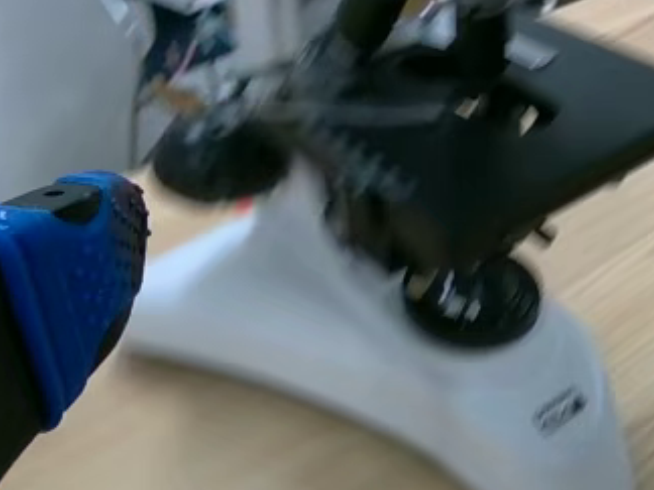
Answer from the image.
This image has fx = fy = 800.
<question>Distance from camera: which is greater, the spot at (479, 386) or the spot at (23, 113)? Use a full sentence.</question>
<answer>Of the spot at (479, 386) and the spot at (23, 113), the one sitting further away is the spot at (23, 113).</answer>
<question>Depth of the spot at (221, 372) from the viewer? Use a full sentence.</question>
<answer>From the lens, the spot at (221, 372) is about 460 millimeters away.</answer>
<question>How much extra distance from the camera does the spot at (188, 259) have compared with the spot at (548, 115)? Use a full sentence.</question>
<answer>How much farther the spot at (188, 259) is than the spot at (548, 115) from the camera: 168 millimeters.</answer>
<question>i need the depth for the spot at (105, 152)
Use a full sentence.</question>
<answer>The z-distance from the camera to the spot at (105, 152) is 1604 millimeters.</answer>
<question>How far into the scene is the spot at (628, 156), counting from the camera? Use a full sentence.</question>
<answer>In camera coordinates, the spot at (628, 156) has a depth of 265 millimeters.</answer>
<question>What is the Euclidean distance between the spot at (548, 115) and the spot at (628, 156)? Use a full sentence.</question>
<answer>Going straight from the spot at (548, 115) to the spot at (628, 156) covers 36 millimeters.</answer>
<question>What distance is there between the spot at (23, 113) and the spot at (221, 372)? Use a full sentence.</question>
<answer>The estimated distance from the spot at (221, 372) to the spot at (23, 113) is 1143 millimeters.</answer>
